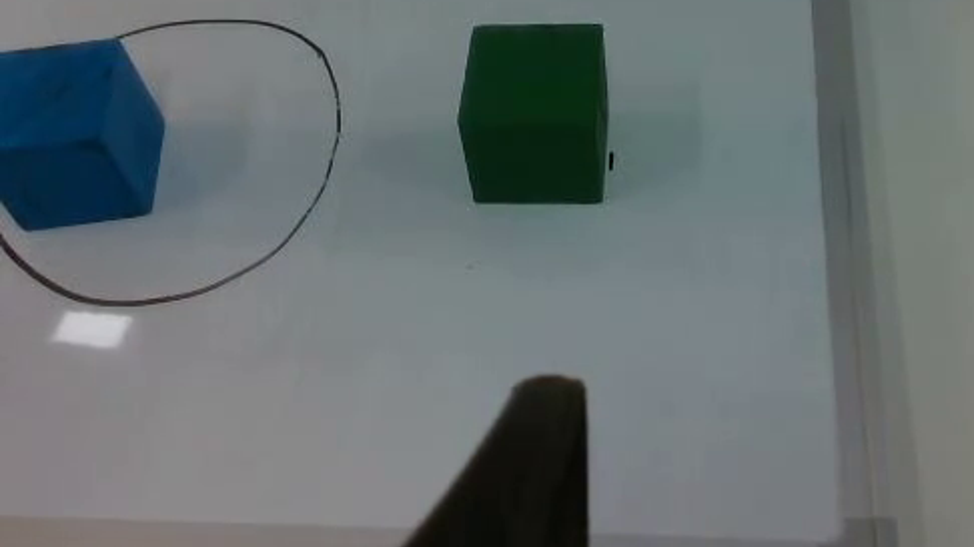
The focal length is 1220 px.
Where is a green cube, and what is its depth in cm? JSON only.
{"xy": [536, 113], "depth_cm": 42.2}
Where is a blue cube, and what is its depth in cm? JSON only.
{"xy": [79, 131], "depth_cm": 43.0}
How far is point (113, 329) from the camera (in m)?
0.438
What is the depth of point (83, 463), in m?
0.405
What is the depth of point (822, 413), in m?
0.400
